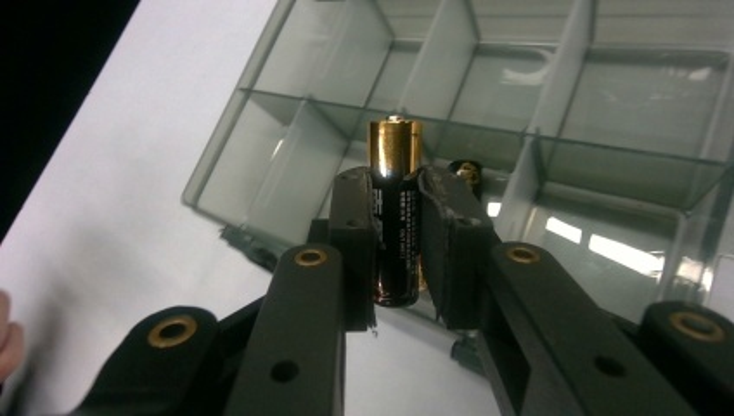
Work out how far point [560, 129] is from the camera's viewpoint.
Approx. 15.1 centimetres.
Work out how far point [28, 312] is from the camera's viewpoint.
Approx. 29.0 centimetres.
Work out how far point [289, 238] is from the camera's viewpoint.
Approx. 18.1 centimetres.
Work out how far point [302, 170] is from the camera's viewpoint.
Approx. 17.5 centimetres.
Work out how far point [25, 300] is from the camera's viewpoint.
Approx. 29.7 centimetres.
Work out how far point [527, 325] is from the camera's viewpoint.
Approx. 5.7 centimetres.
